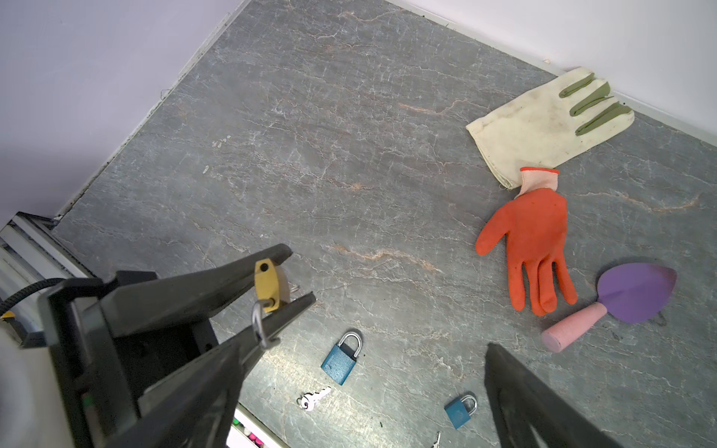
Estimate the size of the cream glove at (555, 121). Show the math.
True size ≈ 25.3 cm
Edge pixels: (485, 159), (609, 93)
Size in the image = √((609 - 485)² + (159 - 93)²) = 140 px
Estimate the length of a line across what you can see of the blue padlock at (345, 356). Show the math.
True size ≈ 3.7 cm
Edge pixels: (332, 348), (355, 363)
Size in the image = √((355 - 332)² + (363 - 348)²) = 27 px
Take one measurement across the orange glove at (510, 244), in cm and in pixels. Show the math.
True size ≈ 12.6 cm
Edge pixels: (475, 248), (565, 238)
Size in the image = √((565 - 475)² + (248 - 238)²) = 91 px
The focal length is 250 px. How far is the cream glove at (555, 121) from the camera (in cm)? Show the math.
Distance = focal length × true size / size in the image = 250 × 25.3 / 140 = 45.2 cm
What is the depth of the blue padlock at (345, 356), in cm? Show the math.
Distance = focal length × true size / size in the image = 250 × 3.7 / 27 = 34.3 cm
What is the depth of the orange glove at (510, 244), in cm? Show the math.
Distance = focal length × true size / size in the image = 250 × 12.6 / 91 = 34.6 cm
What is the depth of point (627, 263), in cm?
36.3
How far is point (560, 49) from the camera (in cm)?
45.5
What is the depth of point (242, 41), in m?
0.520
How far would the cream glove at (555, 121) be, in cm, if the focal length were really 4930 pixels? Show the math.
Distance = focal length × true size / size in the image = 4930 × 25.3 / 140 = 890.9 cm
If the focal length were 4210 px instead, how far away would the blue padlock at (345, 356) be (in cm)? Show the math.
Distance = focal length × true size / size in the image = 4210 × 3.7 / 27 = 576.9 cm
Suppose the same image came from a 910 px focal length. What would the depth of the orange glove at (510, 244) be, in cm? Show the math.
Distance = focal length × true size / size in the image = 910 × 12.6 / 91 = 126.0 cm
